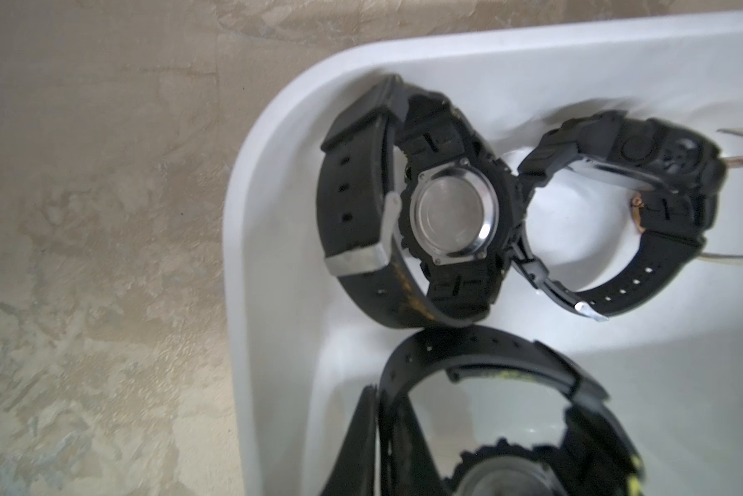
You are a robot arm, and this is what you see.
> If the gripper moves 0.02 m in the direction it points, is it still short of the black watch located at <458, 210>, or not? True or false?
true
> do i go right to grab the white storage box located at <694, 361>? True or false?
true
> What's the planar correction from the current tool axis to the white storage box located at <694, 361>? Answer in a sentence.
The in-plane displacement from the gripper axis to the white storage box located at <694, 361> amounts to 158 mm right and 29 mm down.
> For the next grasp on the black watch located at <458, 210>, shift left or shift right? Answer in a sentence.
With respect to the fingers, the black watch located at <458, 210> is located on the right.
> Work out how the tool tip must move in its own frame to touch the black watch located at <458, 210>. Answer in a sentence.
Using the gripper's own axes, the move from the fingertips to the black watch located at <458, 210> is 29 mm right, 47 mm up and 42 mm forward.
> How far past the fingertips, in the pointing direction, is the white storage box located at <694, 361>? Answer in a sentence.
The fingertips would come level with the white storage box located at <694, 361> after a forward move of 38 mm.
